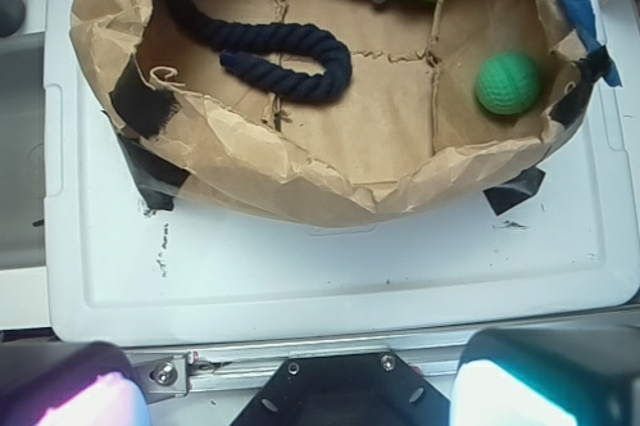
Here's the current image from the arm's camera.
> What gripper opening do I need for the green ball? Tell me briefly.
Edge to edge, the green ball spans 3.8 centimeters.
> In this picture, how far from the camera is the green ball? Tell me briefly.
From where the picture was taken, the green ball is about 25.4 centimeters away.
